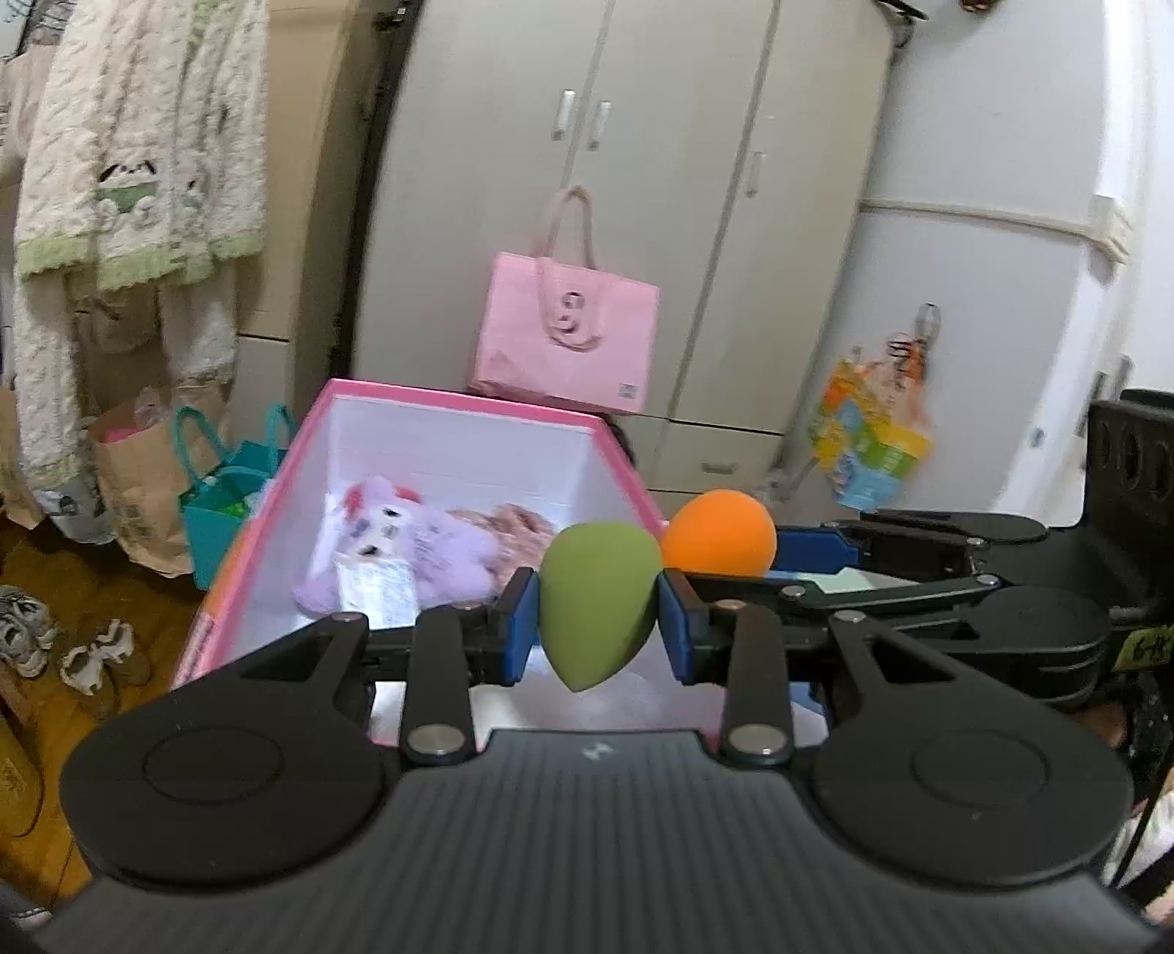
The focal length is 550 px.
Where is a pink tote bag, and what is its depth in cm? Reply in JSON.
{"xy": [569, 336], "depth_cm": 97.2}
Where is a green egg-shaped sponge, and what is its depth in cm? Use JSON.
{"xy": [596, 577], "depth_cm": 13.9}
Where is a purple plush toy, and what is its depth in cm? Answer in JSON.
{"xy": [450, 555], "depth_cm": 29.5}
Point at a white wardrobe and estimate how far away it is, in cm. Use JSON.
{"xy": [719, 130], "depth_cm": 96.1}
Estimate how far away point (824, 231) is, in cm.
111.6
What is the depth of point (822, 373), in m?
1.244
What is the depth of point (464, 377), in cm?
107.7
